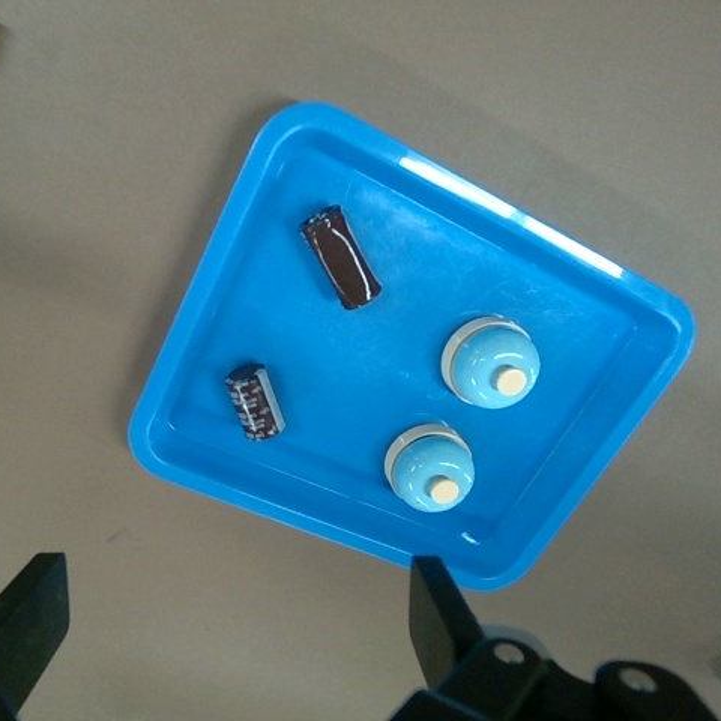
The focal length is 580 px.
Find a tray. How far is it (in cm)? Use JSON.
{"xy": [184, 322], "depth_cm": 36.2}
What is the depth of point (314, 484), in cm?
44.6
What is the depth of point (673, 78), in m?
0.362
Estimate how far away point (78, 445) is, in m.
0.422
